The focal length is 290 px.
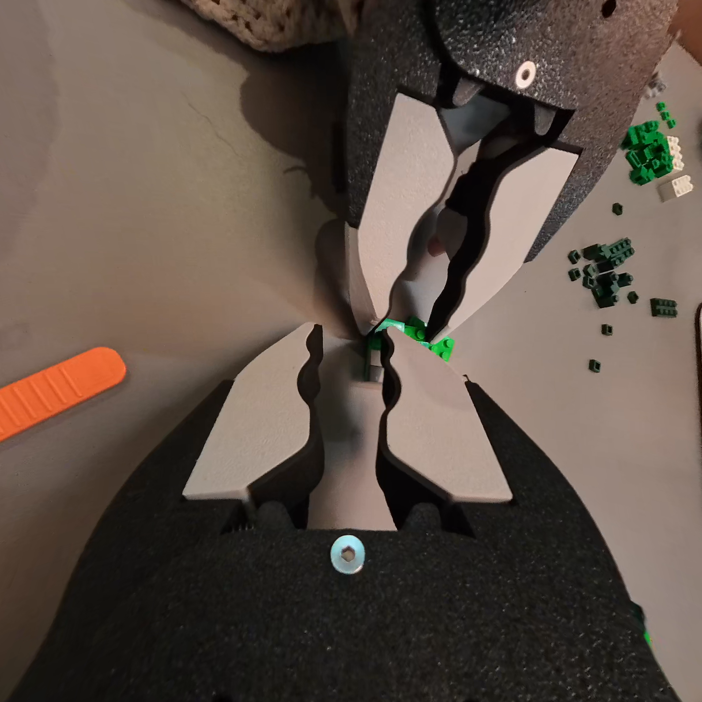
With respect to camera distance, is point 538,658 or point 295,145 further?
point 295,145

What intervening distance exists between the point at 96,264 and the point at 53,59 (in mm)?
83

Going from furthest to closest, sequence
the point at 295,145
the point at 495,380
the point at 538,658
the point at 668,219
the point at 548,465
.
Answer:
the point at 668,219
the point at 495,380
the point at 295,145
the point at 548,465
the point at 538,658

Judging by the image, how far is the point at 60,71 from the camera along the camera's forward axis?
117 millimetres

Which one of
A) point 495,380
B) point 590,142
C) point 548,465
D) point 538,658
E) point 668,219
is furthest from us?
point 668,219

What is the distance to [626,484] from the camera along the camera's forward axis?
0.226 meters

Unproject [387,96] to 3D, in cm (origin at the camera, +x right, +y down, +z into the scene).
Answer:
(1.1, -7.6, 8.8)

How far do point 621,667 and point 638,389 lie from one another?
283 millimetres

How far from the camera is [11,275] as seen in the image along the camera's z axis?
107 millimetres

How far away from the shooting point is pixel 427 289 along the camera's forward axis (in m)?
0.175

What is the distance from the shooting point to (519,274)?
203 millimetres

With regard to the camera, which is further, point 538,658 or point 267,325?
point 267,325

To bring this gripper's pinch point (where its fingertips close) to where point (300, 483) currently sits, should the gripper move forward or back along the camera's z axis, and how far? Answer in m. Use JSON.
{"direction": "back", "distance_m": 0.073}

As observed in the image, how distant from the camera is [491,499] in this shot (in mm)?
62

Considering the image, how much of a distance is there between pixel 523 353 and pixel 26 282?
0.253 metres

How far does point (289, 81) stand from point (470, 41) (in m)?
0.112

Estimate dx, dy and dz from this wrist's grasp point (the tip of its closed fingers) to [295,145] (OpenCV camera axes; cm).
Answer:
(-2.9, -9.6, 0.8)

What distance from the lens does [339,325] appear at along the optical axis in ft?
0.498

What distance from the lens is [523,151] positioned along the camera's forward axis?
0.106 m

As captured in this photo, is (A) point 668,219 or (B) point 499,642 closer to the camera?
(B) point 499,642

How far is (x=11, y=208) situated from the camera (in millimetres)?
108

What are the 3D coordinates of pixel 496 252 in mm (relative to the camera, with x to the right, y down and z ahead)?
(61, -41, 123)

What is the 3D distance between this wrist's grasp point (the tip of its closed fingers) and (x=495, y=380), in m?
0.106

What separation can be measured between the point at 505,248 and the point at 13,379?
19.2 centimetres

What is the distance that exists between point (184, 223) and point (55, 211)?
4.4 cm

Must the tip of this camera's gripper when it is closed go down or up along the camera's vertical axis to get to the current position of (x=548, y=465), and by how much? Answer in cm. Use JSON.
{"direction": "down", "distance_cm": 3.6}

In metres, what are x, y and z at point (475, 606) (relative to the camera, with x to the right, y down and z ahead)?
(0.019, 0.038, 0.044)
